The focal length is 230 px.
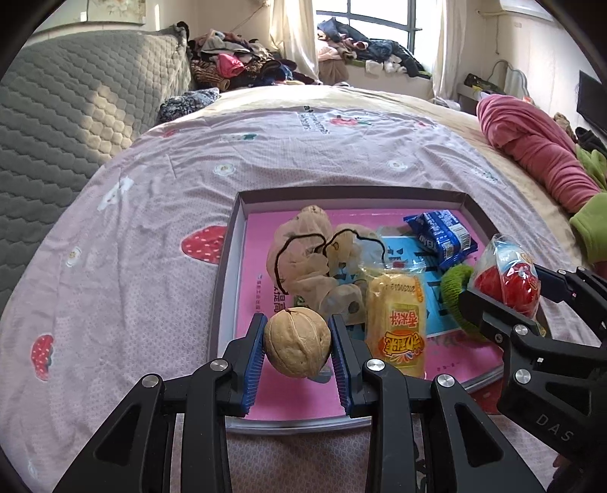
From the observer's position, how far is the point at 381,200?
0.862 feet

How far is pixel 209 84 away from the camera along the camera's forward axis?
3.521 ft

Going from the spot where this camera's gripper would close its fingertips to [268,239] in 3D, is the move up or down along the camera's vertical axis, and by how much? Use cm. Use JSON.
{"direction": "up", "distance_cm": 5.5}

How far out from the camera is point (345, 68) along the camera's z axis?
1799mm

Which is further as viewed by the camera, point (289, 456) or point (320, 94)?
point (320, 94)

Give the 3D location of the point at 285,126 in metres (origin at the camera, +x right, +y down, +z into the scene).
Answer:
(-0.032, -0.298, 0.461)

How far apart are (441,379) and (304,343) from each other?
58 millimetres

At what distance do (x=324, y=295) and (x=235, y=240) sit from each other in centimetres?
10.7

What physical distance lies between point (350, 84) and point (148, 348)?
2728mm

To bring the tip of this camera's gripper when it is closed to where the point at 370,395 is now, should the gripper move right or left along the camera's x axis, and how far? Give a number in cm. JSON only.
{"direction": "right", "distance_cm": 2.3}

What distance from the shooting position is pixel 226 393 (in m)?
0.065

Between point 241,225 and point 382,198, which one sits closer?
point 241,225

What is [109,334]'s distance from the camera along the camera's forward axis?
0.159m

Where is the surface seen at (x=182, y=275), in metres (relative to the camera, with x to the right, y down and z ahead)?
(-0.115, 0.015, 0.209)

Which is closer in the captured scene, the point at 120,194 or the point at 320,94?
the point at 120,194

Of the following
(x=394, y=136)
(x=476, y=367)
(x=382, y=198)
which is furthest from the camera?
(x=394, y=136)

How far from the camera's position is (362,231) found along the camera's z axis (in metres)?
0.185

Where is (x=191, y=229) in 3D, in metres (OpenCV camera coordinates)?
(-0.126, -0.036, 0.250)

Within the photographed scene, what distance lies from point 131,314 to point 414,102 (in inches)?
55.40

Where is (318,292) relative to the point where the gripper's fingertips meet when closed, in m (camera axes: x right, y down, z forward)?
(0.012, -0.013, 0.025)

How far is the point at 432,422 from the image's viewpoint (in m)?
0.052

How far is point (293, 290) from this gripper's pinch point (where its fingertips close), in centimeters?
3.1

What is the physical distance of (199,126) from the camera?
503 mm

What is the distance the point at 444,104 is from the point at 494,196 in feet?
7.997

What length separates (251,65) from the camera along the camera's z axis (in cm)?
114.2

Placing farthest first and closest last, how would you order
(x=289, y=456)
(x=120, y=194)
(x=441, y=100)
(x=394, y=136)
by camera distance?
(x=441, y=100)
(x=394, y=136)
(x=120, y=194)
(x=289, y=456)

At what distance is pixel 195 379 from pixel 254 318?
49 millimetres
